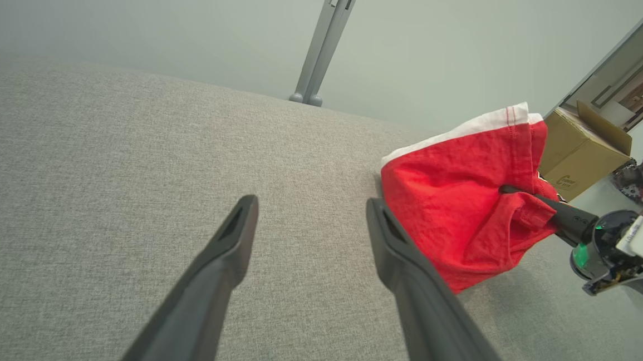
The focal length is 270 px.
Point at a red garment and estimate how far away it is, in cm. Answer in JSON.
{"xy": [473, 227], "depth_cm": 25.7}
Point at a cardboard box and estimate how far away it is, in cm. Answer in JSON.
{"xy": [587, 151], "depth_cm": 87.4}
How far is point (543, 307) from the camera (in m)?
0.291
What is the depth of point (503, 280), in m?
0.294
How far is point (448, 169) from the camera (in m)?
0.272
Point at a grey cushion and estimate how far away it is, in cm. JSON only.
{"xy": [107, 159], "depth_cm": 22.3}
